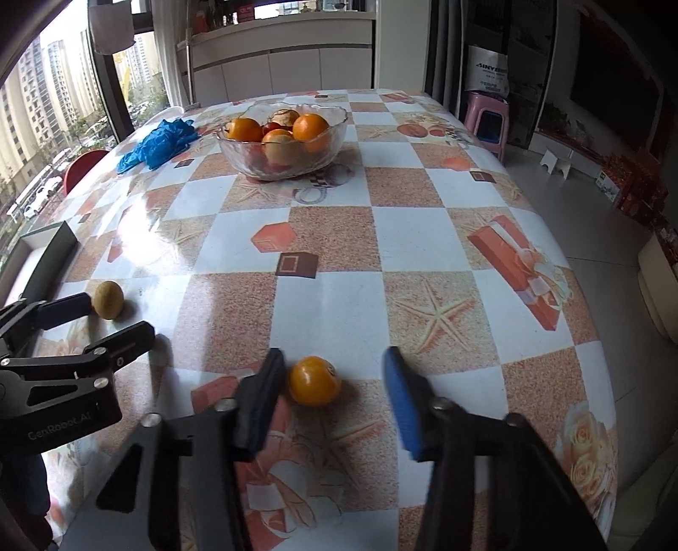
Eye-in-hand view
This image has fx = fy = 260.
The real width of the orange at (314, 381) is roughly 22 millimeters.
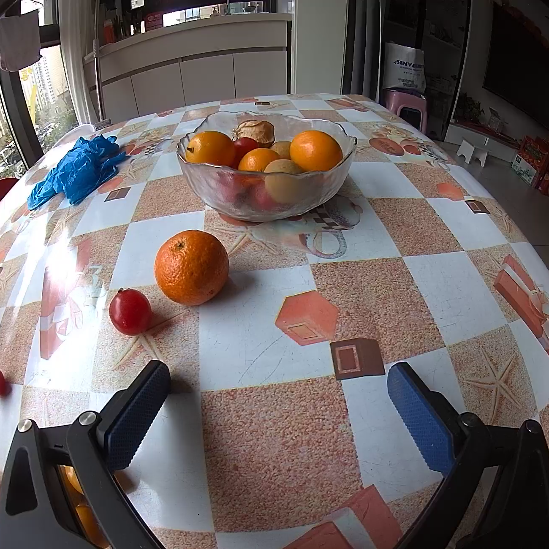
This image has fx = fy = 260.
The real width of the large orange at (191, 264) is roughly 37 millimeters.
